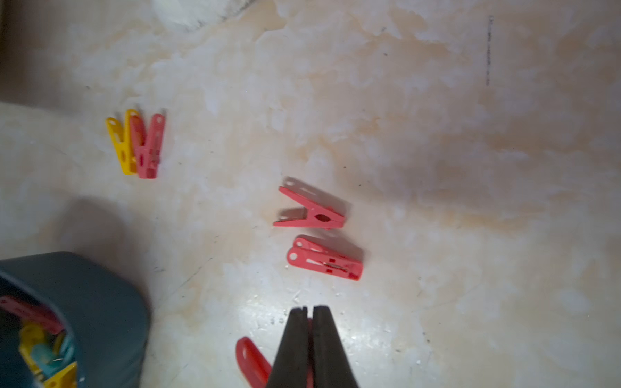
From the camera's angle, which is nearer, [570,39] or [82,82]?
[570,39]

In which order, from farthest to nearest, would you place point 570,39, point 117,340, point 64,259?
point 64,259 → point 117,340 → point 570,39

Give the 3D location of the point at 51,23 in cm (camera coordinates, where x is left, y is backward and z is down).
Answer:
(28.1, -24.7, -17.3)

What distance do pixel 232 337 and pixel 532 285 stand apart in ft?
0.759

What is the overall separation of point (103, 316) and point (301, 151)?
19.9 centimetres

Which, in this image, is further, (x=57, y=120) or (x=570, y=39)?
(x=57, y=120)

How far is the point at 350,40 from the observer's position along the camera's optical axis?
0.592 ft

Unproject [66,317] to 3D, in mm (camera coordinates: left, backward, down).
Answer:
(172, -161, 81)

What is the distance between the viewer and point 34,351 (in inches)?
8.51

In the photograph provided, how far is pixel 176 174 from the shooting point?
0.217 meters

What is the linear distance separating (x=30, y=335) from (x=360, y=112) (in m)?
0.355

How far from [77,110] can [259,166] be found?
0.217 metres

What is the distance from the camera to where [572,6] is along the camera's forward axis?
150mm

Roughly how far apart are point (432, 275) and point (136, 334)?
0.253 meters

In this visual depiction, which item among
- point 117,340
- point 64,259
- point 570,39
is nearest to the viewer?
point 570,39

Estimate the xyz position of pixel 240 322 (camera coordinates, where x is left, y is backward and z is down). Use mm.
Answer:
(62, -205, 106)

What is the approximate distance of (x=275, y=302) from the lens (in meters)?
0.197

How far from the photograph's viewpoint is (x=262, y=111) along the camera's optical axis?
0.197 metres

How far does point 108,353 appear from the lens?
0.177m

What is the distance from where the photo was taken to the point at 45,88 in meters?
0.252

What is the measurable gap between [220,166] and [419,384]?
0.737ft

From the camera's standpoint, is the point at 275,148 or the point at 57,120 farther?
the point at 57,120

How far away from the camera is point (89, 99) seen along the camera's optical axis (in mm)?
238
